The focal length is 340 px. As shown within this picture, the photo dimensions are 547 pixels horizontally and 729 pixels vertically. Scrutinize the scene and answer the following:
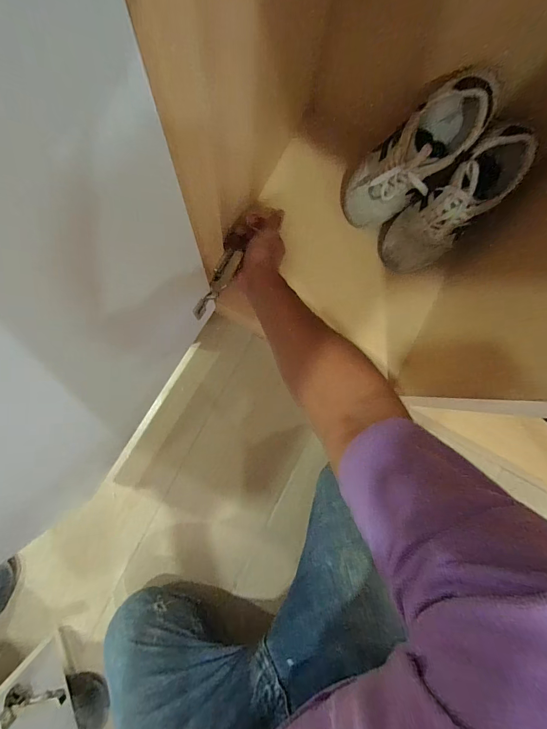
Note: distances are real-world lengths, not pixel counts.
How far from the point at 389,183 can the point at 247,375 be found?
410 mm

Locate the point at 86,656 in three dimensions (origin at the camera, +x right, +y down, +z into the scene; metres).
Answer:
(-0.345, 0.539, 0.633)

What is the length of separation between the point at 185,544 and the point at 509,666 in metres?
0.626

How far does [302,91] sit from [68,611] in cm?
102.9

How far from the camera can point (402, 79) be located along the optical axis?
1.749 ft

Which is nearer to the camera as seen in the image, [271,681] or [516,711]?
[516,711]

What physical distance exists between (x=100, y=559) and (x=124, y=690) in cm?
22.0

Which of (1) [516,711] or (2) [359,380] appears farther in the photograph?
(2) [359,380]

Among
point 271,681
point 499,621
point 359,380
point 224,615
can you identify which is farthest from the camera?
point 224,615

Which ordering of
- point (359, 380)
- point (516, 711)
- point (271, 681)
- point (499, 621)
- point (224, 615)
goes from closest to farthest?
point (516, 711), point (499, 621), point (359, 380), point (271, 681), point (224, 615)

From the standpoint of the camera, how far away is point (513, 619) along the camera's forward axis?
0.146m

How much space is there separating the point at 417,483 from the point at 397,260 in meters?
0.465

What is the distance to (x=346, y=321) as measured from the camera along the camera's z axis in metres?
0.620

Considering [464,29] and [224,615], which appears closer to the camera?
[464,29]

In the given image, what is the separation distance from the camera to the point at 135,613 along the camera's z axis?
21.34 inches

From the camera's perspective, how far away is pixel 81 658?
2.061 feet

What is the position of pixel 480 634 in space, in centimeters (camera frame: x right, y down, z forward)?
(9.0, 11.8, 15.0)

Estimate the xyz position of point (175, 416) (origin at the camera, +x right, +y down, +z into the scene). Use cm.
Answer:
(-19.3, 10.2, 67.2)

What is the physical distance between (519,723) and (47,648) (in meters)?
0.724

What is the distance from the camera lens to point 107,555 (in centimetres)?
64.6

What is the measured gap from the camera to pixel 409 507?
0.724 feet

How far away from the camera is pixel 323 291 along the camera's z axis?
61.8 cm

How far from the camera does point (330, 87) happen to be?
1.940 feet
